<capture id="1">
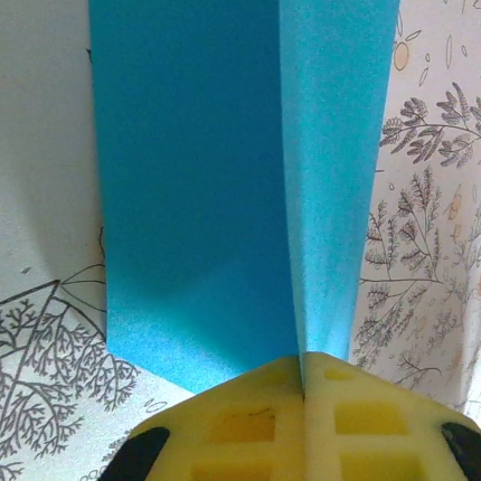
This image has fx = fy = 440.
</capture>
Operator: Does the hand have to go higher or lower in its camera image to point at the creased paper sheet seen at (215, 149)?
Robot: up
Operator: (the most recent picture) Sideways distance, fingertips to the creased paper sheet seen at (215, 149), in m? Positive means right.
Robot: -0.020
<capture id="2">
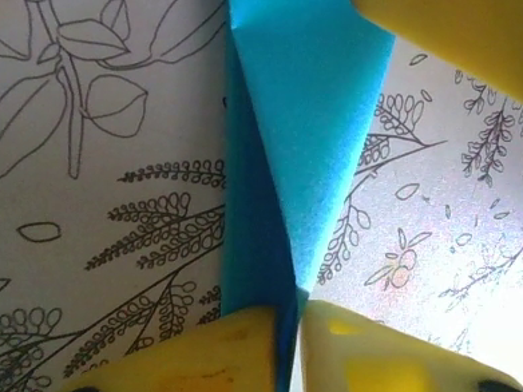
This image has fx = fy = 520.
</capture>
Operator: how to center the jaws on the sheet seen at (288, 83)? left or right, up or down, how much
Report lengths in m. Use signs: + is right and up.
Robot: +0.000, +0.042
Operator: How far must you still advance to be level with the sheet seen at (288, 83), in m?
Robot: 0.013
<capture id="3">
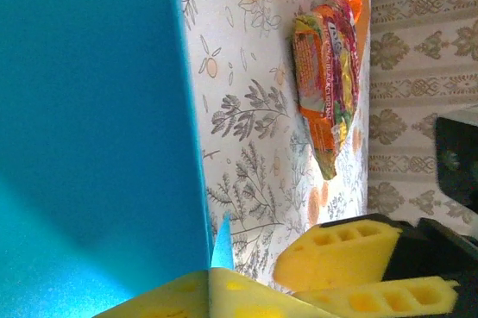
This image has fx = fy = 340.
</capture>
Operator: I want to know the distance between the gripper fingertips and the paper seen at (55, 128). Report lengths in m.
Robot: 0.061
